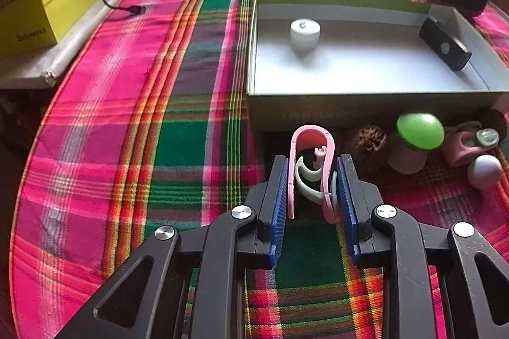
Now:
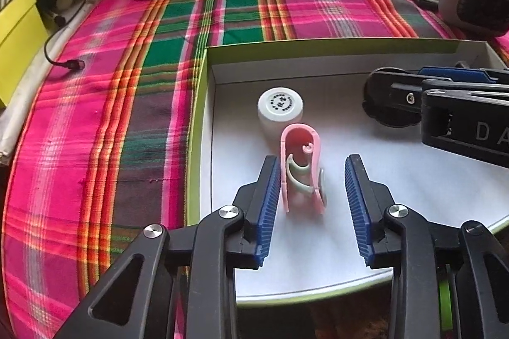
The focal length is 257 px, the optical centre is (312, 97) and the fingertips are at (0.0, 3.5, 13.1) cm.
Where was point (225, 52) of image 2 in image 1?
out of view
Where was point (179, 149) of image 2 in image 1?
[231, 53]
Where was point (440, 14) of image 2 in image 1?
out of view
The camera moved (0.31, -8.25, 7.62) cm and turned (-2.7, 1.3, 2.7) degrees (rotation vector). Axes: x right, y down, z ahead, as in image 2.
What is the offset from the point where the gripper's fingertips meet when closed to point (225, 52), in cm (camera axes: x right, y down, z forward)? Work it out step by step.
In image 1: out of view, so can't triangulate
Depth ~ 16.2 cm
Right of the camera ~ -5.8 cm
Down from the camera ~ -3.0 cm
From the fingertips = (right, down, depth) - fingertips = (-5.8, -3.0, 16.2) - (0.0, 3.5, 13.1) = (-5.8, -6.5, 3.1) cm
Between the fingers? no
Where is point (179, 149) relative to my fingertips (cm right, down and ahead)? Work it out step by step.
In image 1: (231, 53)
Lens distortion: too large to triangulate
Depth ~ 14.6 cm
Right of the camera ~ -8.5 cm
Down from the camera ~ 3.3 cm
From the fingertips = (right, down, depth) - fingertips = (-8.5, 3.3, 14.6) - (0.0, 3.5, 13.1) = (-8.5, -0.2, 1.5) cm
Between the fingers? no
